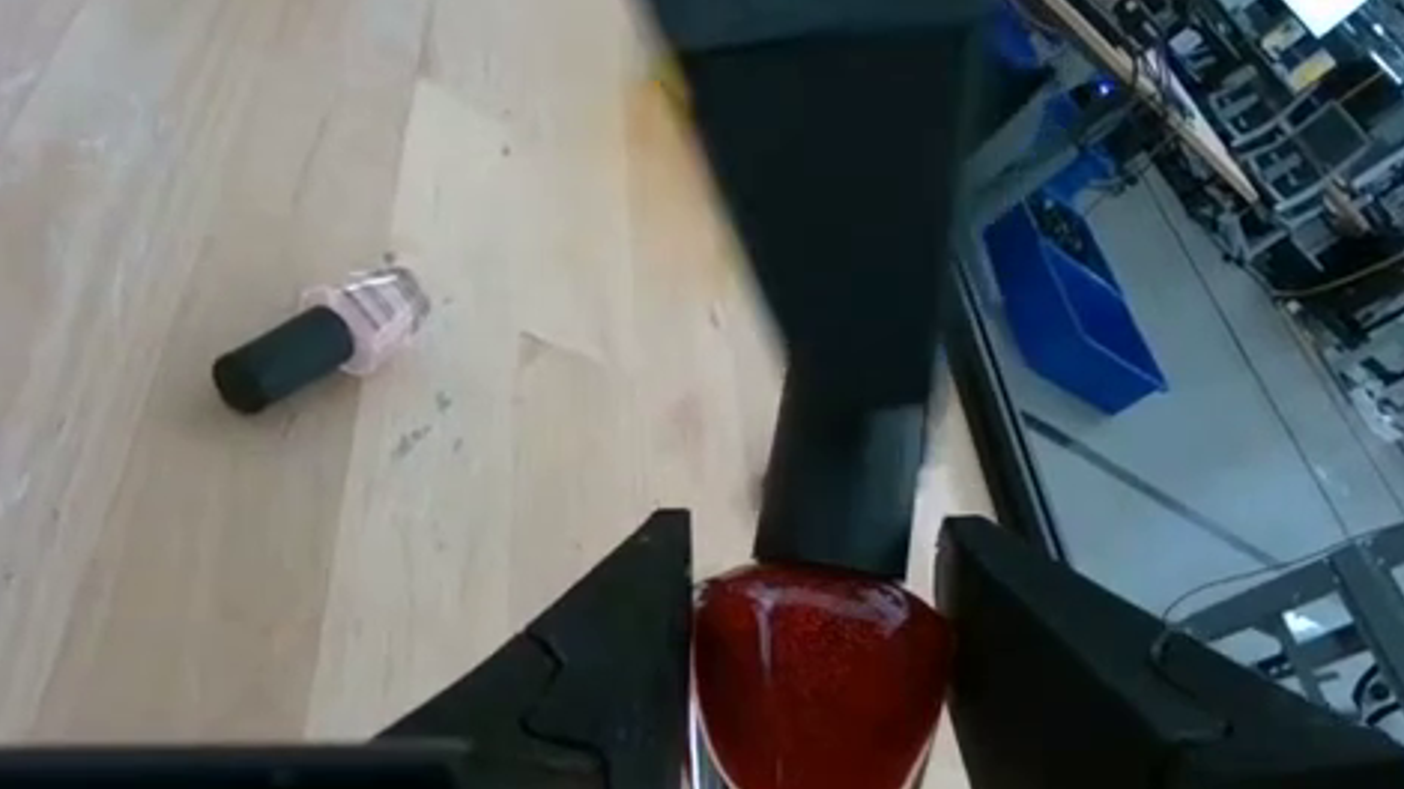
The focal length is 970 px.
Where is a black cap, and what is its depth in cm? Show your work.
Position in the image: (300, 351)
Edges: (223, 393), (346, 326)
Span in pixels = √((346 − 223)² + (393 − 326)²) = 140 px
Physical span ≈ 3.3 cm
Distance from the camera = focal length × physical span ÷ span in pixels = 970 × 3.3 ÷ 140 = 22.9 cm
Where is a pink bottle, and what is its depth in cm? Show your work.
Position in the image: (359, 321)
Edges: (217, 380), (425, 297)
Span in pixels = √((425 − 217)² + (380 − 297)²) = 224 px
Physical span ≈ 5.9 cm
Distance from the camera = focal length × physical span ÷ span in pixels = 970 × 5.9 ÷ 224 = 25.5 cm
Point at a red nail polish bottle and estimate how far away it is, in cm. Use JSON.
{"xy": [822, 647], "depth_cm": 8.8}
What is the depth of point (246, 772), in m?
0.035
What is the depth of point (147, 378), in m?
0.214
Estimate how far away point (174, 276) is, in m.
0.232
